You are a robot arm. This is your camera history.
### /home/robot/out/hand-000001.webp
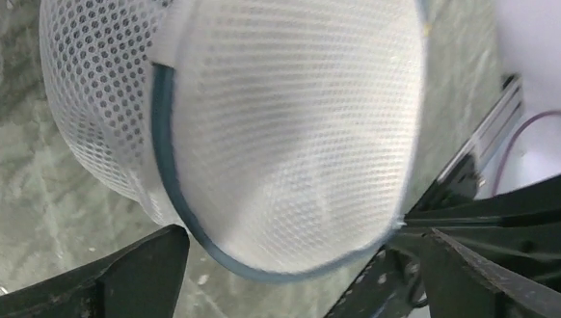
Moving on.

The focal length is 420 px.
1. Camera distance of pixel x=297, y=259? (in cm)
18.4
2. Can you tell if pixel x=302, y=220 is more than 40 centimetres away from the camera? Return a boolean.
False
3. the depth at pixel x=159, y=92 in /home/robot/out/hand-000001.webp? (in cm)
12.6
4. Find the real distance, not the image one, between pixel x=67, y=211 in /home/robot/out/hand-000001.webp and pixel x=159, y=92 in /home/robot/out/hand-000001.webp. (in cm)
14.4
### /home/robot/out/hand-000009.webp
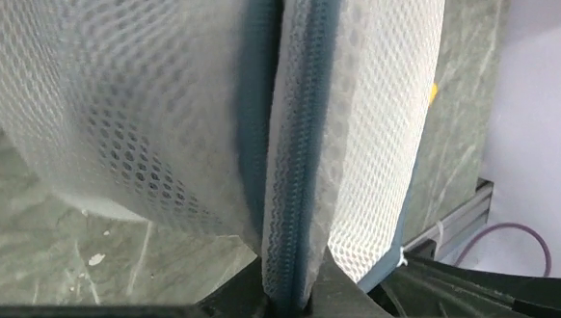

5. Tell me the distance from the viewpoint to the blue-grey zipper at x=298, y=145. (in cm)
7.7
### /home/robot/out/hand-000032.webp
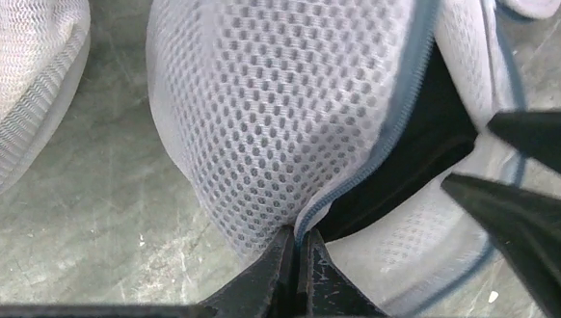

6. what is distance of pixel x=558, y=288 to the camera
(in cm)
15.2
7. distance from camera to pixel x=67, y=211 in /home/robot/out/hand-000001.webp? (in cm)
23.6
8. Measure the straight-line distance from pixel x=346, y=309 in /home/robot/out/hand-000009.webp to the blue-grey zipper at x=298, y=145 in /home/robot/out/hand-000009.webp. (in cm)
3.2
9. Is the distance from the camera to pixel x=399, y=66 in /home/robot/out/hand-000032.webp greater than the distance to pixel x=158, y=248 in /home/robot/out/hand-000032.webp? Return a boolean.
False
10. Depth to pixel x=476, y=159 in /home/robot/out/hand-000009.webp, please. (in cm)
55.8
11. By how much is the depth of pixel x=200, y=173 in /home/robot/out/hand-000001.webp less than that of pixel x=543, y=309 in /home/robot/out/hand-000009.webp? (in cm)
4.1
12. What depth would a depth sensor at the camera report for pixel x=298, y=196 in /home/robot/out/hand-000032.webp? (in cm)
13.0
